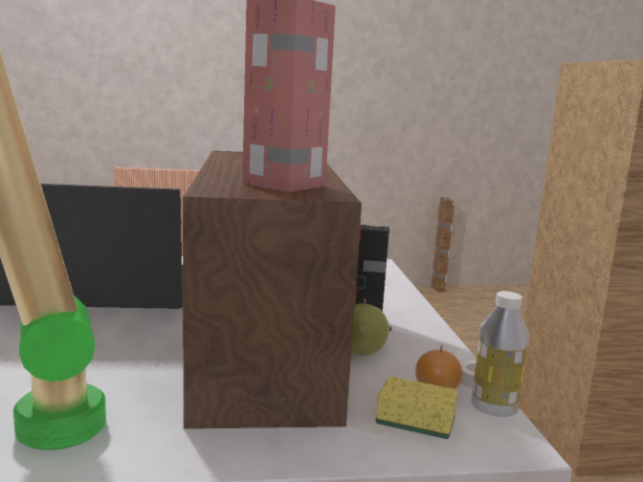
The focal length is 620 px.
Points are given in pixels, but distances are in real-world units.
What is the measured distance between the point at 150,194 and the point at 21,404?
0.407m

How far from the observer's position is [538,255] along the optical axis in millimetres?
2498

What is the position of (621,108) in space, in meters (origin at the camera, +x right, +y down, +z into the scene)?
(0.961, -0.425, 1.972)

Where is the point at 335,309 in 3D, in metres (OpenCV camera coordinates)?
(0.016, 0.077, 0.694)

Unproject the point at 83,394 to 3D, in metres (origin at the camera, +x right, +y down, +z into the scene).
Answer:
(-0.262, 0.169, 0.688)

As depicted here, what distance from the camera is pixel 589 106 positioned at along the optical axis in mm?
2150

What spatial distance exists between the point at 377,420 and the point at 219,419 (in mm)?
186

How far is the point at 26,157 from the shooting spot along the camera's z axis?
0.606 m

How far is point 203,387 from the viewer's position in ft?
2.302

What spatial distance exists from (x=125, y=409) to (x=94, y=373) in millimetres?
113

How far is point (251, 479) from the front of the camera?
2.059 ft

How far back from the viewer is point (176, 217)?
1014 mm

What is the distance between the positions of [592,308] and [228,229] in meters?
1.795

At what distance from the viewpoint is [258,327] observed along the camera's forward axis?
69.0 cm

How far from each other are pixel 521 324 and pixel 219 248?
1.243 feet

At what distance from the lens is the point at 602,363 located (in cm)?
209.7

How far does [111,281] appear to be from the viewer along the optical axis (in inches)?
41.24

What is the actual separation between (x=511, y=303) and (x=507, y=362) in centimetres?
7.3
